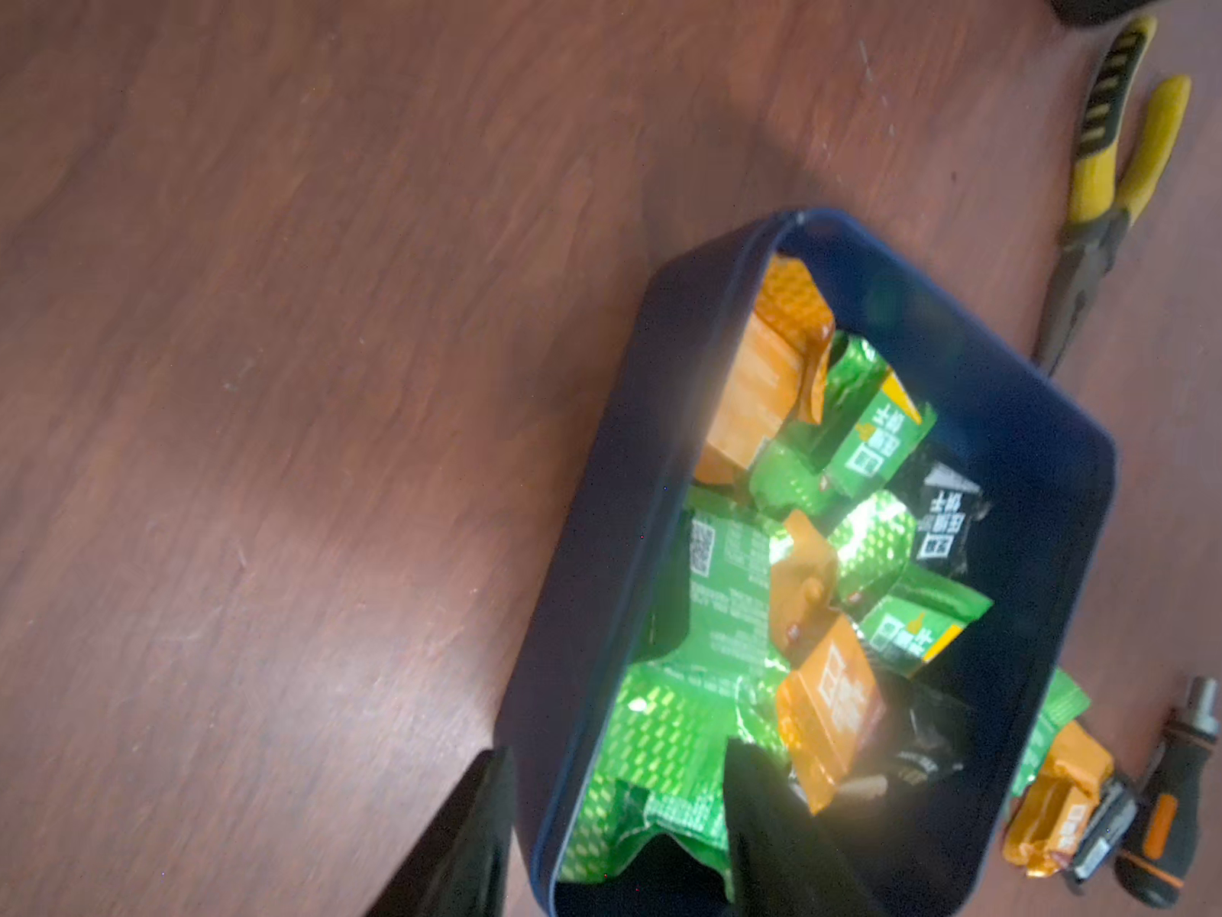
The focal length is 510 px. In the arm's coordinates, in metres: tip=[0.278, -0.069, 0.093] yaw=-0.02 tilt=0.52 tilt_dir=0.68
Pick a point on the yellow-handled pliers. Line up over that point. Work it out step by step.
Yellow-handled pliers: at (1105, 208)
Going straight down, the gripper lands at: (562, 655)
Gap right in the image ≈ 0.276 m
Gap up in the image ≈ 0.142 m
Image right, in the arm's axes = (cos(yaw), sin(yaw)) = (cos(-0.02), sin(-0.02)) = (1.000, -0.020)
Image up, in the arm's axes = (-sin(yaw), cos(yaw)) = (0.020, 1.000)
Move = gap right * image right + gap up * image up = 0.276 * (1.000, -0.020) + 0.142 * (0.020, 1.000) = (0.279, 0.136) m
Goal = tip + move = (0.278, -0.069) + (0.279, 0.136) = (0.557, 0.067) m
Distance to move = sqrt(0.279^2 + 0.136^2) = 0.310 m
Lined up before moving (within 0.02 m)? 0.310 >= 0.02, so no
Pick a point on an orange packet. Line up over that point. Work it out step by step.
Orange packet: at (830, 701)
Going straight down, the gripper lands at: (562, 655)
Gap right in the image ≈ 0.091 m
Gap up in the image ≈ -0.033 m
Image right, in the arm's axes = (cos(yaw), sin(yaw)) = (cos(-0.02), sin(-0.02)) = (1.000, -0.020)
Image up, in the arm's axes = (-sin(yaw), cos(yaw)) = (0.020, 1.000)
Move = gap right * image right + gap up * image up = 0.091 * (1.000, -0.020) + (-0.033) * (0.020, 1.000) = (0.090, -0.035) m
Goal = tip + move = (0.278, -0.069) + (0.090, -0.035) = (0.368, -0.104) m
Distance to move = sqrt(0.090^2 + (-0.035)^2) = 0.097 m
Lined up before moving (within 0.02 m)? 0.097 >= 0.02, so no
